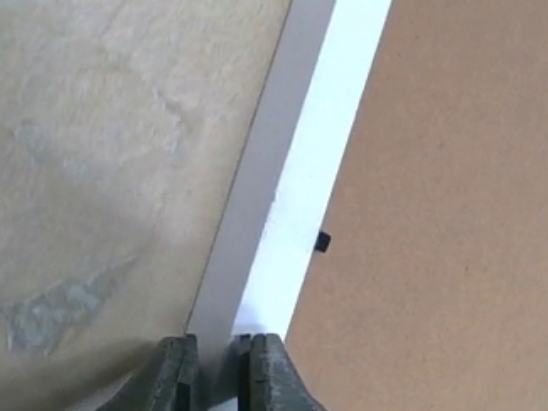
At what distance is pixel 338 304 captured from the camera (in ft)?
0.576

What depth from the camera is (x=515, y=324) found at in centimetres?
22.9

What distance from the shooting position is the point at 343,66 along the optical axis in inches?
6.41

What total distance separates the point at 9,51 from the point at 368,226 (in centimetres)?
9.3

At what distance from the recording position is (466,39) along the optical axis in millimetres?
192

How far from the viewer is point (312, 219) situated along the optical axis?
164 mm

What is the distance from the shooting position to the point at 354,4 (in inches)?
6.41

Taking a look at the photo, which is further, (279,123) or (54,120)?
(279,123)

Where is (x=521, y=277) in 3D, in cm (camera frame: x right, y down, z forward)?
(7.8, 2.3, 22.7)

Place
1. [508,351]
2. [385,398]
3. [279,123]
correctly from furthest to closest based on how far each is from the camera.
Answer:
[508,351] → [385,398] → [279,123]

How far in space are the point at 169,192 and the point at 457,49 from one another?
8.9 centimetres

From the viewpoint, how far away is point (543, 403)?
250 millimetres

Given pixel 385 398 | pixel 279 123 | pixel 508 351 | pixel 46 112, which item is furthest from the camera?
pixel 508 351

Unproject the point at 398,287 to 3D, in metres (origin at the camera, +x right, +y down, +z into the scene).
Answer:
(0.033, 0.022, 0.190)

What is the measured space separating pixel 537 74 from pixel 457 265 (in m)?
0.062

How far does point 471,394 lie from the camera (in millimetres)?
220

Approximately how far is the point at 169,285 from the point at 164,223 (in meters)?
0.014

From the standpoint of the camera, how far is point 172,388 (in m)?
0.110

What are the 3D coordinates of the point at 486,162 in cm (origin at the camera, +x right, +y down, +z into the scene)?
(6.0, -1.2, 20.6)

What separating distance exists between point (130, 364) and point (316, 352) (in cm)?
4.7

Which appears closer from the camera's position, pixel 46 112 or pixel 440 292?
pixel 46 112

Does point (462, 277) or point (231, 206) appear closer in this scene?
point (231, 206)

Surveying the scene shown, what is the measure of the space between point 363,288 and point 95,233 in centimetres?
7.2
